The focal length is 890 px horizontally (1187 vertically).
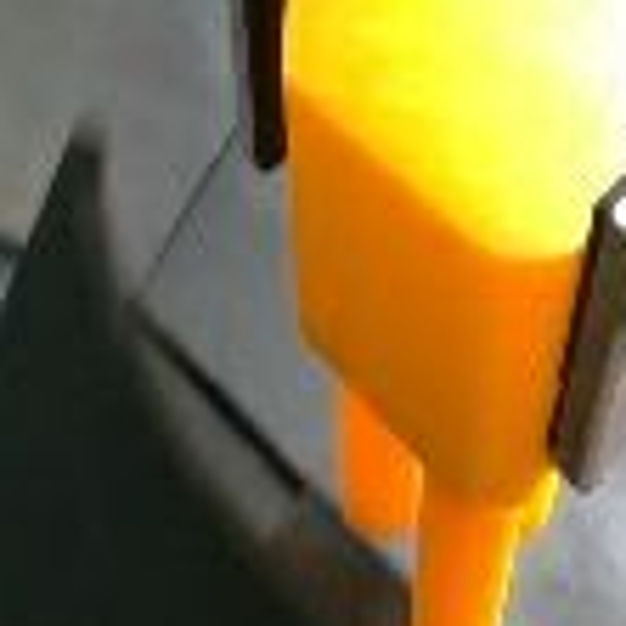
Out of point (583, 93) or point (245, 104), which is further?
point (245, 104)

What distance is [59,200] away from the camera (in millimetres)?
139

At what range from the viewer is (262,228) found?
47.7 cm

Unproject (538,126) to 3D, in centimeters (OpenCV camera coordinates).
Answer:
(3.0, -1.8, 11.7)

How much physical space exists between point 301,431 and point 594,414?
0.928 feet

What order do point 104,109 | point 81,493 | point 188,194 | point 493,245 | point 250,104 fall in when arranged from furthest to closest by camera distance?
point 188,194 → point 104,109 → point 250,104 → point 81,493 → point 493,245

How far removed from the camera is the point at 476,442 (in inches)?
4.76

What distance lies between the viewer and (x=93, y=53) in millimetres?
446

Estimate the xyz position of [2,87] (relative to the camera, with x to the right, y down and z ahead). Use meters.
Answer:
(-0.132, -0.071, 0.396)

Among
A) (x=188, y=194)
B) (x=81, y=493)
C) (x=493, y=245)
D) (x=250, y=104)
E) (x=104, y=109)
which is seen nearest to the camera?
(x=493, y=245)

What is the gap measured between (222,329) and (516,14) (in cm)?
31.0

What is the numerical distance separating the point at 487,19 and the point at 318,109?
0.093ft

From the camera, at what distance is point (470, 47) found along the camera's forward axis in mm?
128

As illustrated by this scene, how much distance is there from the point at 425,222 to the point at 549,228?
0.051 feet

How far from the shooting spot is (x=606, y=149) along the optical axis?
114 millimetres

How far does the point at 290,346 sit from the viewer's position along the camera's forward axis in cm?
42.3

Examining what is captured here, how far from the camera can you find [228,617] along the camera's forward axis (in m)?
0.110

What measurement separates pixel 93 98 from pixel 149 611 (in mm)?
351

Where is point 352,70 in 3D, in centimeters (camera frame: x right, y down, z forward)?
(0.6, -2.5, 12.6)

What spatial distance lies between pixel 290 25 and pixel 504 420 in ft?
0.175

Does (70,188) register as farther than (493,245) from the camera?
Yes

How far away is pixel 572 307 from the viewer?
0.110 m

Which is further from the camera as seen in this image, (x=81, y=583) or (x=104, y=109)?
(x=104, y=109)
